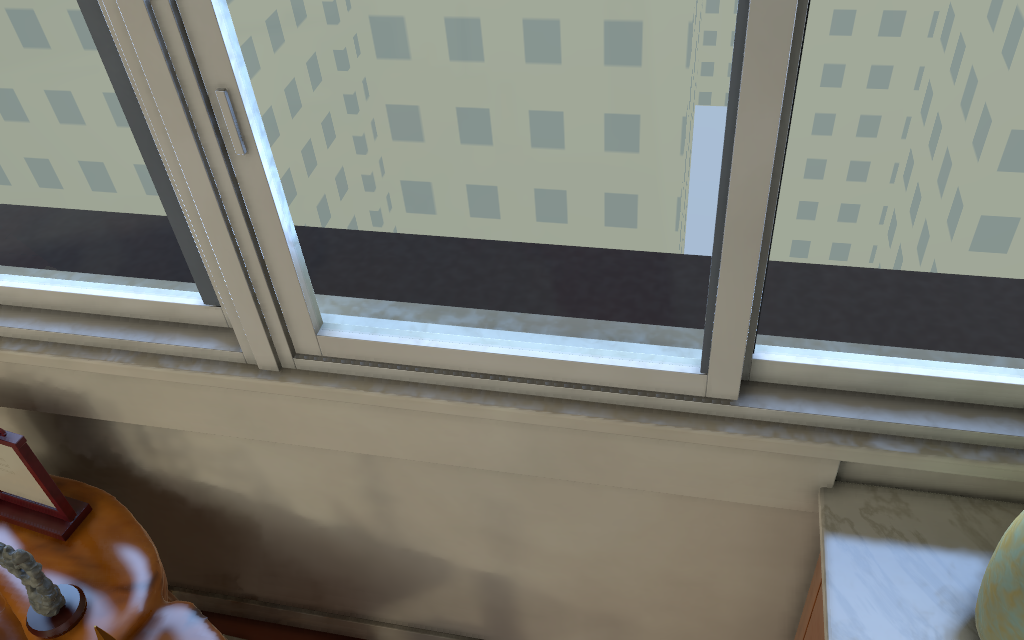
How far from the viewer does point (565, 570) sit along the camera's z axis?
178.8 centimetres

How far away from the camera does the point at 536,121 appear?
27947 mm

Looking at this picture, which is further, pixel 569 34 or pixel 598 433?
pixel 569 34

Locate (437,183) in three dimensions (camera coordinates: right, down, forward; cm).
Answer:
(-261.3, -478.8, 3048.1)

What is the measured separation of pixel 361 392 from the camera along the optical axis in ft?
4.86

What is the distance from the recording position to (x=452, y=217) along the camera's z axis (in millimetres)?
31373

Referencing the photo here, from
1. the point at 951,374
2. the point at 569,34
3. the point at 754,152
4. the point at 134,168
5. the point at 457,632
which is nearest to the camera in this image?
the point at 754,152

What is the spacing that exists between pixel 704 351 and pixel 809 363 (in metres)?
0.17

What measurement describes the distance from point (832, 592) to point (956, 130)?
31.73 meters

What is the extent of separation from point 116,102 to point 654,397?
33949 millimetres

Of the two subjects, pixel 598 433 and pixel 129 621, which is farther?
pixel 129 621

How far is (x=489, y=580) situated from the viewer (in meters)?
1.88

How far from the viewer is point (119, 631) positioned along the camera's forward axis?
5.087 feet

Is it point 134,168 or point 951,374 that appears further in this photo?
point 134,168

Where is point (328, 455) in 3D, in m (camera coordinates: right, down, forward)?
(-0.357, 0.263, 1.689)

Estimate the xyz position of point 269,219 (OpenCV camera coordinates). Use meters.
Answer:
(-0.366, -0.152, 1.312)

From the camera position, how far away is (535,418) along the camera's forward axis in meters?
1.42

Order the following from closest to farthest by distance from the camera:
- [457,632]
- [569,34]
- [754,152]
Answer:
[754,152] < [457,632] < [569,34]

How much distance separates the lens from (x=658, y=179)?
28.44 meters

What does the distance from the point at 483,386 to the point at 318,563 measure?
80.9 cm

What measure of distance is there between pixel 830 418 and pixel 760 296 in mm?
231

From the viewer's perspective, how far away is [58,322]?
5.344 ft

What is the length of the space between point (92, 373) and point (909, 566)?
1445 millimetres
